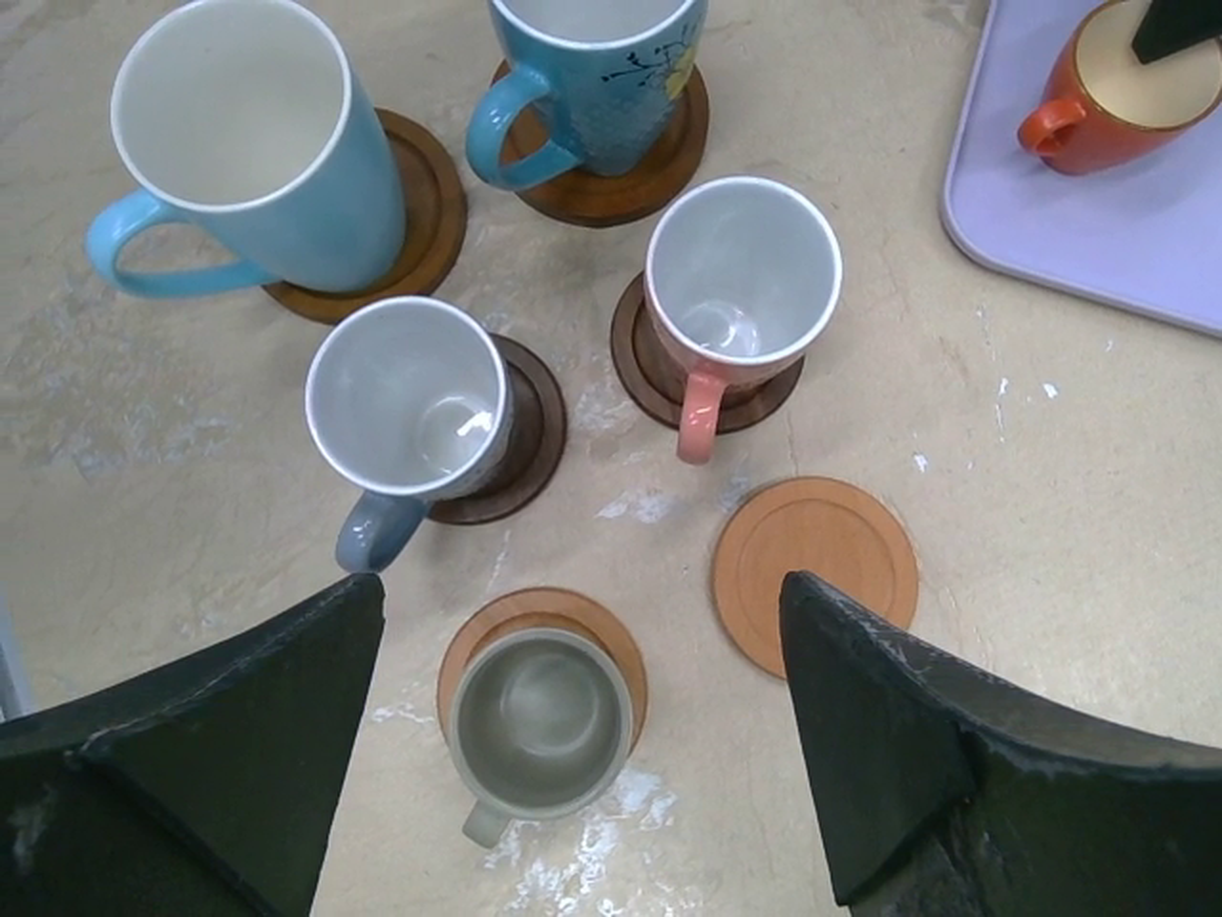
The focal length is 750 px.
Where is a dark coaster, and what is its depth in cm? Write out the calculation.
Position in the image: (541, 421)
Endpoints: (482, 522), (540, 360)
Size in pixels = √((540 − 482)² + (522 − 360)²) = 172 px
True size ≈ 7.8 cm
Distance from the camera = focal length × true size / size in pixels = 750 × 7.8 / 172 = 34.0 cm
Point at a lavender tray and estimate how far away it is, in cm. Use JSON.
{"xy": [1127, 237], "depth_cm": 35.4}
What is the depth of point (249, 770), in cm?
9.3
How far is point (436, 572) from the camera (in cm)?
33.4
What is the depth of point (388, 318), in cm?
26.0
